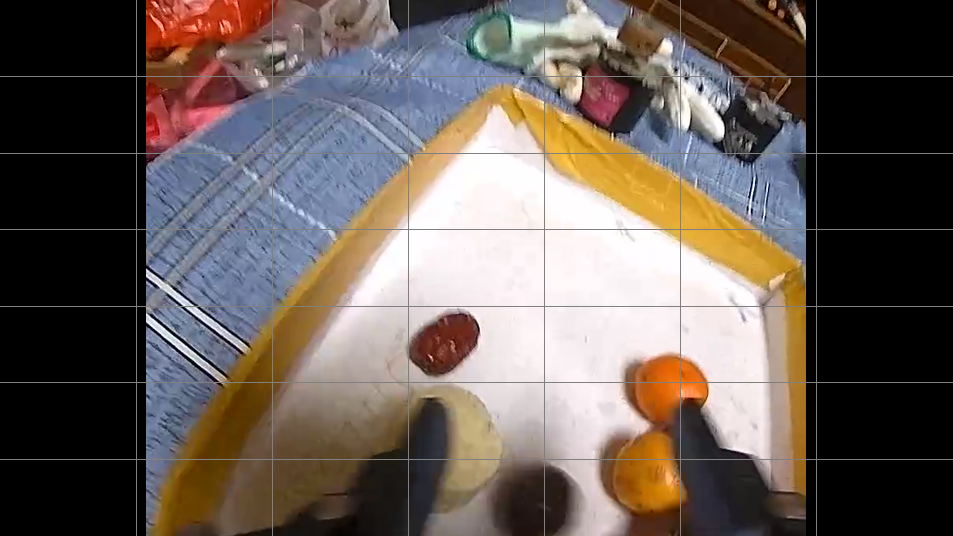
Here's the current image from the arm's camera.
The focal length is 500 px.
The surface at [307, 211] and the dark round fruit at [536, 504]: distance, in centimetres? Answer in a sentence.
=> The distance from the surface at [307, 211] to the dark round fruit at [536, 504] is 15.7 centimeters.
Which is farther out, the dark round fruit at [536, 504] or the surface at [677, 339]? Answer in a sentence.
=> In terms of distance to the camera, between the dark round fruit at [536, 504] and the surface at [677, 339] the larger belongs to the surface at [677, 339].
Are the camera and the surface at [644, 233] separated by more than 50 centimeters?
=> Nope
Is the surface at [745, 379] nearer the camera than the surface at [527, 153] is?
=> Yep
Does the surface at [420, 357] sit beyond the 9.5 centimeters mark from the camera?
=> Yep
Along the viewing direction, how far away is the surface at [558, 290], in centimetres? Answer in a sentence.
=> The picture puts the surface at [558, 290] at a depth of 24.8 centimeters.
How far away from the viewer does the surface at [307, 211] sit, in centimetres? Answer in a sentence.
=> The distance from the camera to the surface at [307, 211] is 21.7 centimeters.
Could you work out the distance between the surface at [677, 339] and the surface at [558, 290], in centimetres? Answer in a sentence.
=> In the real scene, the surface at [677, 339] and the surface at [558, 290] are separated by 7.3 centimeters, point to point.
